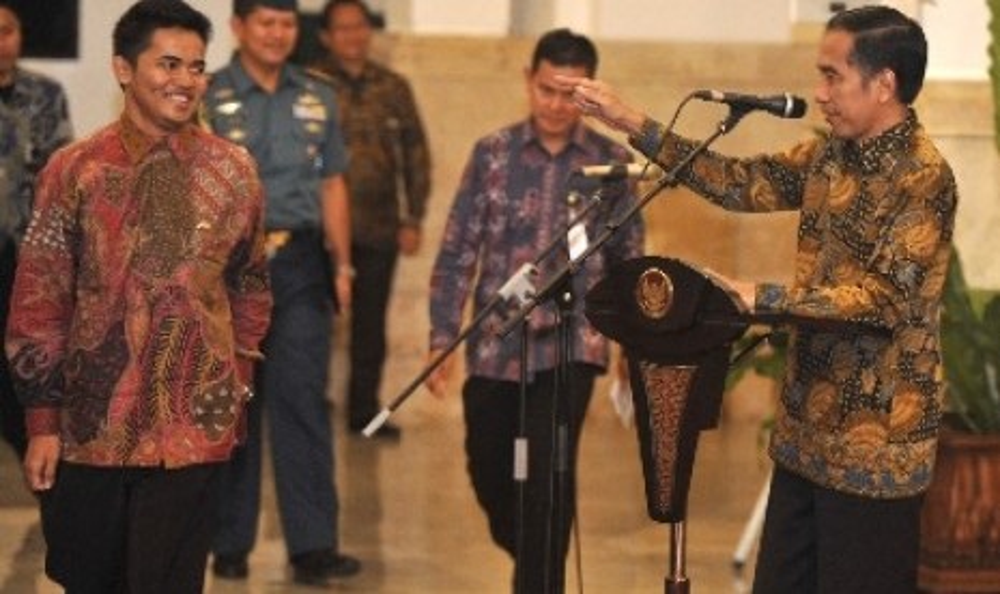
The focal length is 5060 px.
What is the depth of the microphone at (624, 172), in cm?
1323.7
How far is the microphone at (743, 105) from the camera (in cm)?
1088.5
